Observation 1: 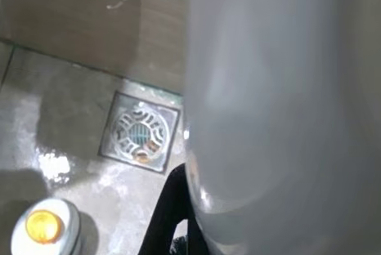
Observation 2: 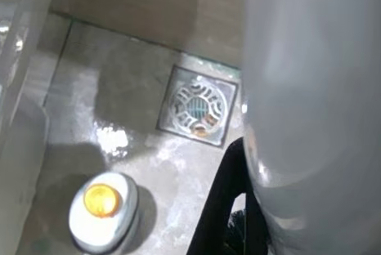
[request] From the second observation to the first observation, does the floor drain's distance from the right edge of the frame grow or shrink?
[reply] grow
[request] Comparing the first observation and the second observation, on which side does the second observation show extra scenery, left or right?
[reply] left
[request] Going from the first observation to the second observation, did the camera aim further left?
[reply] yes
